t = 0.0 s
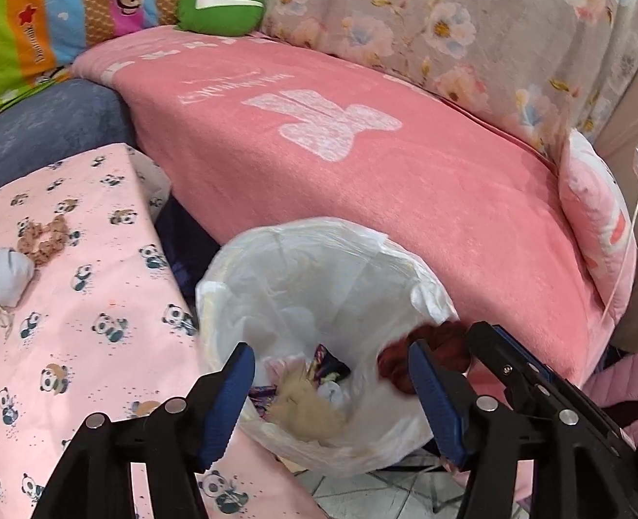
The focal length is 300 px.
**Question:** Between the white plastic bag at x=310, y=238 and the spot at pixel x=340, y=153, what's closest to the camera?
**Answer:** The white plastic bag at x=310, y=238 is nearer.

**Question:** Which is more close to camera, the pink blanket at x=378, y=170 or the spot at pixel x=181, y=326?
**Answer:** The spot at pixel x=181, y=326 is nearer the lens.

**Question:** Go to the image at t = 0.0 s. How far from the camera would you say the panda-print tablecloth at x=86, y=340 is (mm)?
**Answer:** The depth is 199 millimetres.

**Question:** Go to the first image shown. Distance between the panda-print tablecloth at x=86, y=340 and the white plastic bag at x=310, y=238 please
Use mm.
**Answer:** About 260 millimetres apart.

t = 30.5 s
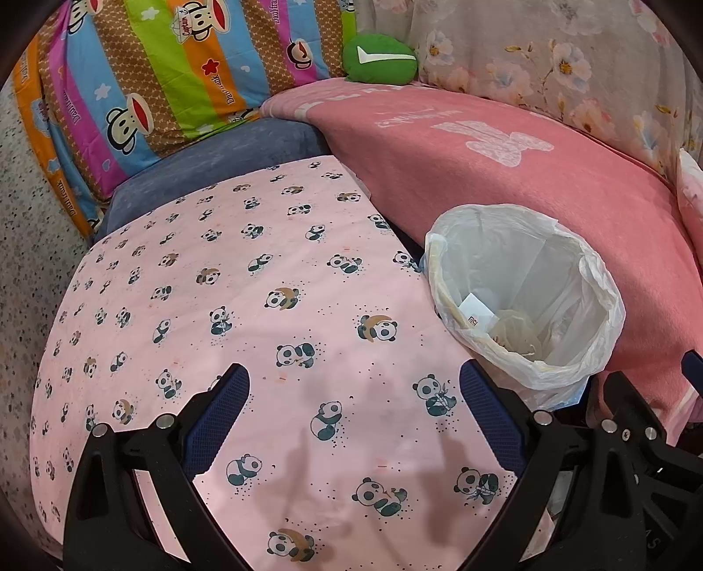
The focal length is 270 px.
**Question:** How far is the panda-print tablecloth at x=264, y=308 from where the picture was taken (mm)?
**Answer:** It's about 265 millimetres away.

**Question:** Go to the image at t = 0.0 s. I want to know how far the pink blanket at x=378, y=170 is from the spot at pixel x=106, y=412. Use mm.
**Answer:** Looks like 423 millimetres.

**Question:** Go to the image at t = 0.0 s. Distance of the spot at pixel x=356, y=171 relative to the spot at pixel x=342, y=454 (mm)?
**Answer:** They're about 327 millimetres apart.

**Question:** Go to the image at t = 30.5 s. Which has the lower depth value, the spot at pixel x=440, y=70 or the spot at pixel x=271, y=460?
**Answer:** Should be the spot at pixel x=271, y=460.

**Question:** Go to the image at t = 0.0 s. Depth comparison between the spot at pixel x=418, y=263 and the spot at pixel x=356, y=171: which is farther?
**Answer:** It's the spot at pixel x=356, y=171.

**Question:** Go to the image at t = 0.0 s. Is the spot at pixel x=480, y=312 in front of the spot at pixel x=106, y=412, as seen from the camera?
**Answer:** No.

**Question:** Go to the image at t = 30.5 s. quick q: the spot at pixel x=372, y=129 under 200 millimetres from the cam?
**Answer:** No.

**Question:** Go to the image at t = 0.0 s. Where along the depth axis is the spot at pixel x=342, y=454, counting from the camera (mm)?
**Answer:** Roughly 183 millimetres from the viewpoint.

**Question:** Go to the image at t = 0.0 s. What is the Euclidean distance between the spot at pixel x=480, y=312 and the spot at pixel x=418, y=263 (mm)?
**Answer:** Looks like 101 millimetres.

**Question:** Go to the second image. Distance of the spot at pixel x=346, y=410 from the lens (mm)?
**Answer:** Roughly 193 millimetres.

